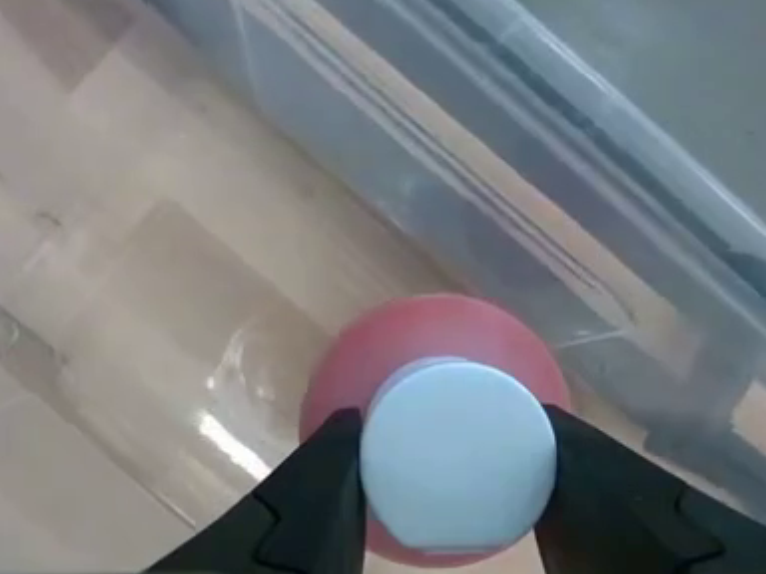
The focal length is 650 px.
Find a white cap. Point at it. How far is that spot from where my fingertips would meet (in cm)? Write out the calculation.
Where the fingertips would meet: at (460, 445), depth ≈ 10.9 cm
White cap: at (457, 449), depth ≈ 8.6 cm
Forward = object depth − fingertip depth = 8.6 − 10.9 = -2.3 cm
Right of the fingertips ≈ -0.3 cm
Down from the fingertips ≈ -0.3 cm
Distance = √(forward² + right² + down²) = √((-2.3)² + (-0.3)² + (-0.3)²) = 2.3 cm
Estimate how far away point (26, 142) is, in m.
0.252
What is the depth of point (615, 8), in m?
0.253
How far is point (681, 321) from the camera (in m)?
0.253
